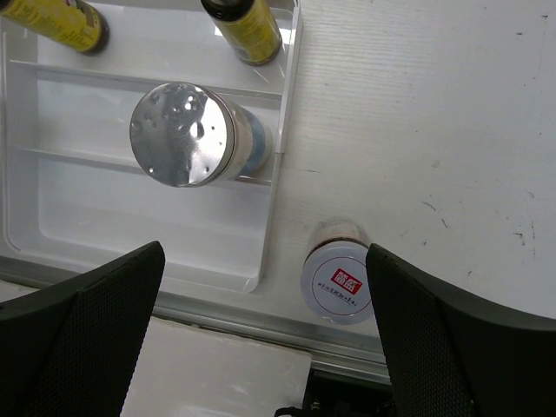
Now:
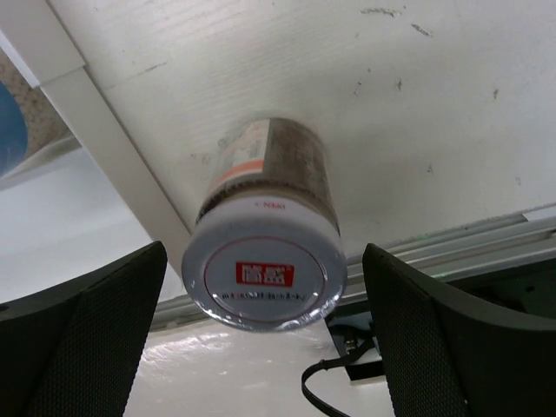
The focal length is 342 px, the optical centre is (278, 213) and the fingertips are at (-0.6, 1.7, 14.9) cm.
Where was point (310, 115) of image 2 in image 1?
[375, 234]
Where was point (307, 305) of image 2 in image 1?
[353, 311]
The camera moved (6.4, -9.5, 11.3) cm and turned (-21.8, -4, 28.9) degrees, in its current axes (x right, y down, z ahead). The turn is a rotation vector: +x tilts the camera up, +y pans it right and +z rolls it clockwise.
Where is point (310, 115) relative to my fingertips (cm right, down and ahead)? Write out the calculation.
Same point in image 1: (375, 234)
Lens distortion: small
Corrected for the turn = (375, 234) rotated by (21.8, 4, -28.9) degrees = (373, 42)
Disparity in y = 42 - 115 = -73 px
Pixels from centre = 42 - 213 = -171 px
Depth = (focal length × move down - pixels from centre × move ahead) / disparity = (342 × (-9.5) - (-171) × 11.3) / (-73) = (-3249 - (-1932.3)) / (-73) = -1316.7 / (-73) = 18.0 cm
Right of the camera = (x - centre x) × depth / focal length = (310 - 278) × 18.0 / 342 = 1.7 cm
Down from the camera = (y - centre y) × depth / focal length = (115 - 213) × 18.0 / 342 = -5.2 cm
From the fingertips = (right, down, depth) - fingertips = (1.7, -5.2, 18.0) - (-0.6, 1.7, 14.9) = (2.3, -6.9, 3.1) cm
Between the fingers? no
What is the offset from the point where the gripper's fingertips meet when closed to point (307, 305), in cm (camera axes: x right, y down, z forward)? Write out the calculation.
Same point in image 1: (353, 311)
Lens distortion: small
Corrected for the turn = (353, 311) rotated by (21.8, 4, -28.9) degrees = (383, 130)
Disparity in y = 130 - 305 = -175 px
Pixels from centre = 130 - 213 = -83 px
Depth = (focal length × move down - pixels from centre × move ahead) / disparity = (342 × (-9.5) - (-83) × 11.3) / (-175) = (-3249 - (-937.9)) / (-175) = -2311.1 / (-175) = 13.2 cm
Right of the camera = (x - centre x) × depth / focal length = (307 - 278) × 13.2 / 342 = 1.1 cm
Down from the camera = (y - centre y) × depth / focal length = (305 - 213) × 13.2 / 342 = 3.6 cm
From the fingertips = (right, down, depth) - fingertips = (1.1, 3.6, 13.2) - (-0.6, 1.7, 14.9) = (1.7, 1.9, -1.7) cm
Between the fingers? maybe
